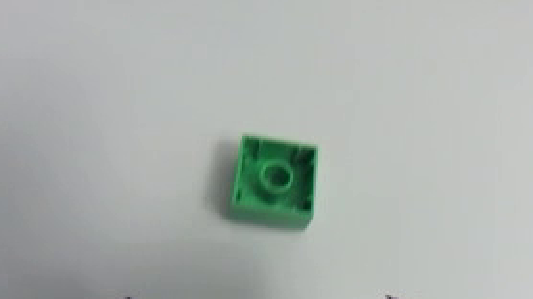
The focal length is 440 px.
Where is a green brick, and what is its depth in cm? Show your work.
Location: (277, 163)
Edge pixels: (234, 176), (315, 189)
Apparent size = √((315 − 234)² + (189 − 176)²) = 82 px
Real size ≈ 3.3 cm
Distance from the camera = focal length × real size / apparent size = 440 × 3.3 / 82 = 17.7 cm
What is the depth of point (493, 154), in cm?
21.2
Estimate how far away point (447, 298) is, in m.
0.179
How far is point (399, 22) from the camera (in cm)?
24.0
